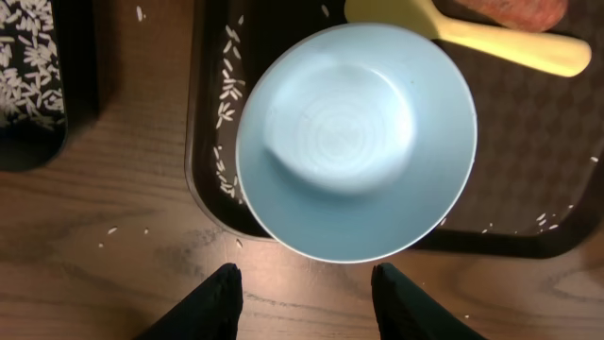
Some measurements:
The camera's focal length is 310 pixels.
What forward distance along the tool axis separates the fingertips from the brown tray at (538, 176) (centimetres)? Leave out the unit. 12.5
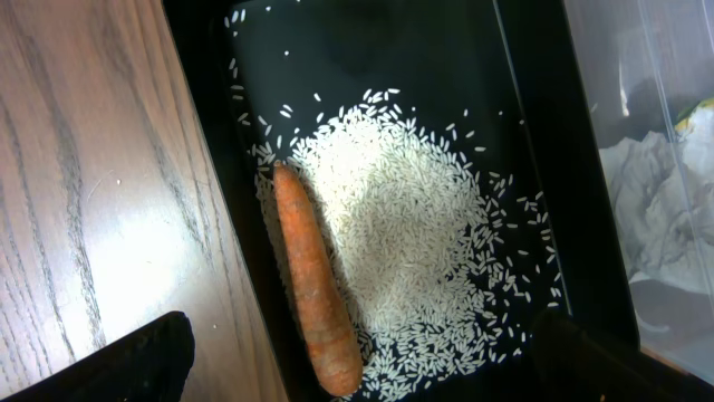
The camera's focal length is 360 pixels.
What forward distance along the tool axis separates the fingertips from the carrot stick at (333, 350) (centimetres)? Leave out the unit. 6.3
